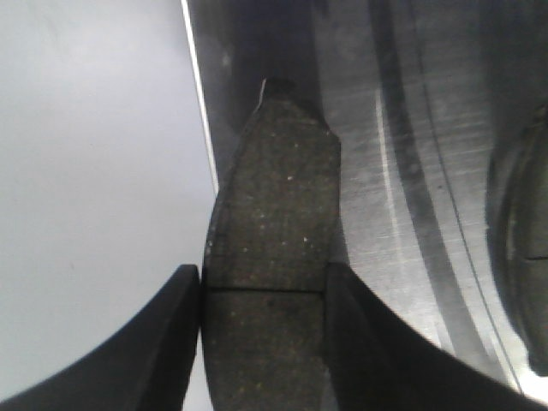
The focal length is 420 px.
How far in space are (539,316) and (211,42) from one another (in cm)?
18.1

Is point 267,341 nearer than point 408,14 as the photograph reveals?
Yes

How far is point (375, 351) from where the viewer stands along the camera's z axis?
76 millimetres

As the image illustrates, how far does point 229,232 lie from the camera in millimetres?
113

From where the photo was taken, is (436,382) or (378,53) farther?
(378,53)

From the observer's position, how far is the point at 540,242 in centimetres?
17.9

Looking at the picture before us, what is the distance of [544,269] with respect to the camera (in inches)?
7.02

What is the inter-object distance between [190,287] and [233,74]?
0.11 m

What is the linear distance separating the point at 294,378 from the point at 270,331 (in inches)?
0.60

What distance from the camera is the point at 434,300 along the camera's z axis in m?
0.18

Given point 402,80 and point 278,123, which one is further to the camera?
point 402,80

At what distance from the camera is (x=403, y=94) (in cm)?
18.3

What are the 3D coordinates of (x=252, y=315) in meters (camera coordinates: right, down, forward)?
(-0.003, 0.034, 0.113)

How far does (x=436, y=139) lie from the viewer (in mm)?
184

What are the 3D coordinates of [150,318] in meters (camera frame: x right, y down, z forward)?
(-0.024, 0.027, 0.088)

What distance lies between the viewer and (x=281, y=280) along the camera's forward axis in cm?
11.4

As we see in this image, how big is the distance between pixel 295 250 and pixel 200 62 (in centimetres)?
10.4
